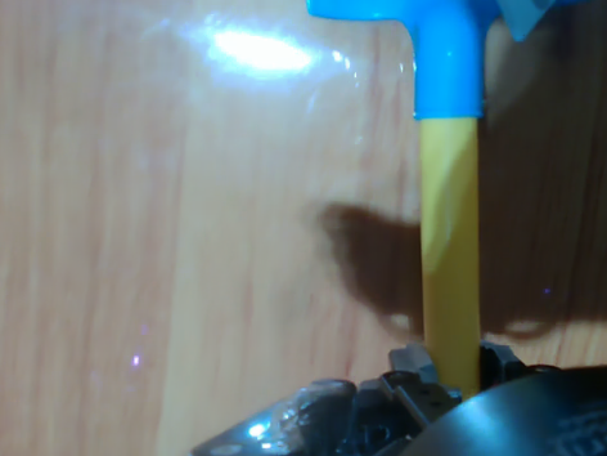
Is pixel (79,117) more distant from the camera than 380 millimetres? no
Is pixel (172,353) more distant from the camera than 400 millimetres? no
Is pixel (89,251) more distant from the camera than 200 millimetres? yes
